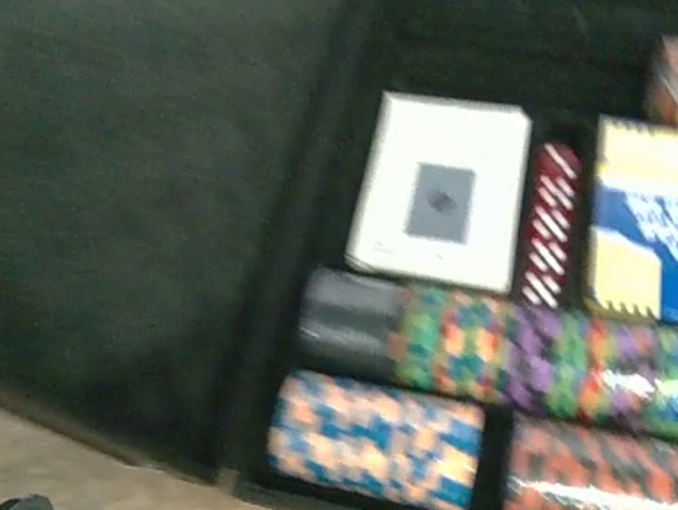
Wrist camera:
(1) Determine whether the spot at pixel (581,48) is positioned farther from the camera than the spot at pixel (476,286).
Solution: yes
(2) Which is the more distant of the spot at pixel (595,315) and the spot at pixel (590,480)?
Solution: the spot at pixel (595,315)
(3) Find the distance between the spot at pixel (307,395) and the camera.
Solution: around 24.8 cm
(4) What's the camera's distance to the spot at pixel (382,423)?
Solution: around 23.9 cm
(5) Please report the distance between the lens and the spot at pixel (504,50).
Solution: around 35.5 cm
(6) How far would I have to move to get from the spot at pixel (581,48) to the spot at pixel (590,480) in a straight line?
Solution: around 23.4 cm
